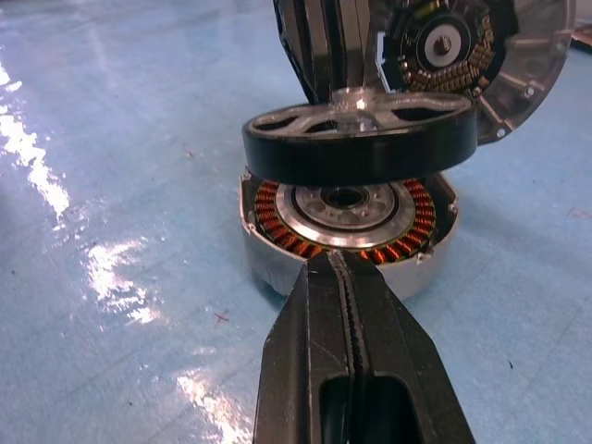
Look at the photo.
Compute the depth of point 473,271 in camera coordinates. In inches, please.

About 7 in from the camera.

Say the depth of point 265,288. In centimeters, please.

About 16 cm.

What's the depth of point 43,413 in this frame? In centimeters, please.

Estimated at 13 cm.

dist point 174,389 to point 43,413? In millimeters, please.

45 mm or so.

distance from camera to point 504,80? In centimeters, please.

Approximately 14 cm.

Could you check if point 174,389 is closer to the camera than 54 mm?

no

